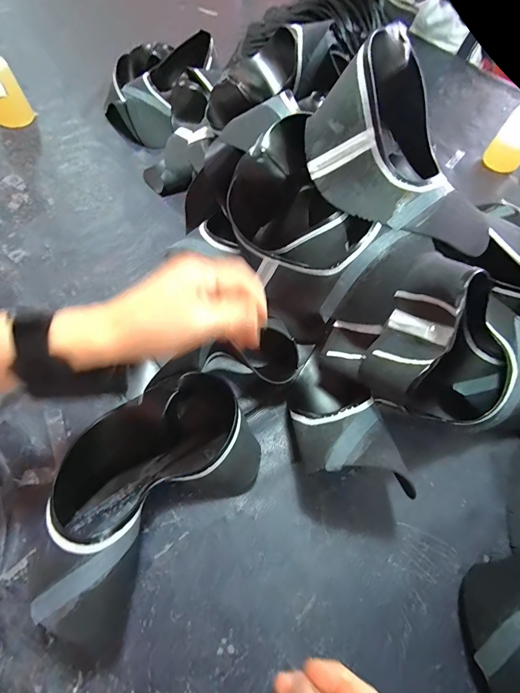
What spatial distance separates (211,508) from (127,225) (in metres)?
0.42

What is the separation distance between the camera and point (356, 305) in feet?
1.09

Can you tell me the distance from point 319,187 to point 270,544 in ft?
1.13

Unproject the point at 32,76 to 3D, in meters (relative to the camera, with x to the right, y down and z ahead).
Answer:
(-0.504, -0.598, 0.755)

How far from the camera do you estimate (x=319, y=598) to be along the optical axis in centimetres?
29.4

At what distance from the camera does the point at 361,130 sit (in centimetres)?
30.6

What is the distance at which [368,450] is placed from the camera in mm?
270

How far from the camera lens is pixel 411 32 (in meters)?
0.88

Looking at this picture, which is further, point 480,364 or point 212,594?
point 480,364

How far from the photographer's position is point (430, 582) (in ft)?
0.99

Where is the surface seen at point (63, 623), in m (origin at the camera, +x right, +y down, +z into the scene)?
(-0.160, 0.225, 0.277)

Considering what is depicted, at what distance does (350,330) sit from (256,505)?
0.20m

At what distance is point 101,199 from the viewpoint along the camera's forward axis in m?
0.55

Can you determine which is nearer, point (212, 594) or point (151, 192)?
point (212, 594)

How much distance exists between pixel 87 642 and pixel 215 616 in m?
0.10

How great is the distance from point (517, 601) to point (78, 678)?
1.119 ft

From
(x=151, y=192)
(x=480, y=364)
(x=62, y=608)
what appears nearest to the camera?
(x=62, y=608)

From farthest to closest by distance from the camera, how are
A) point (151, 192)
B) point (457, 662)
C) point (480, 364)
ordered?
point (151, 192)
point (480, 364)
point (457, 662)

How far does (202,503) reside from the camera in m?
0.33

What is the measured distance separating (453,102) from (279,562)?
3.062ft

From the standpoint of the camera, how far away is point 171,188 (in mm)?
545

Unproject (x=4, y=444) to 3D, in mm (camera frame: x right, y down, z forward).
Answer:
(-262, 100, 350)

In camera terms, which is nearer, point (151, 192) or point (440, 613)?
point (440, 613)
